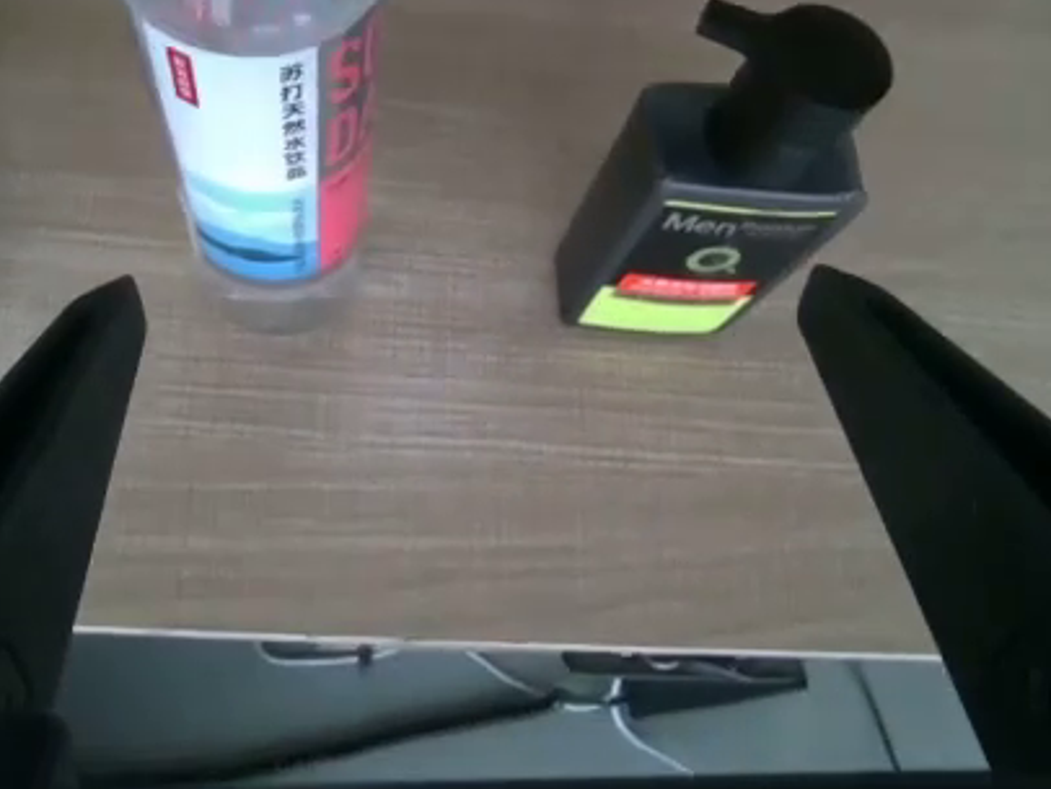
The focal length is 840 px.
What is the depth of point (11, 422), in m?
0.091
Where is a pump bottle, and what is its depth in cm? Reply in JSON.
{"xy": [715, 179], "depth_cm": 22.7}
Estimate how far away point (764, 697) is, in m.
1.012
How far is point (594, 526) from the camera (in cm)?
30.9
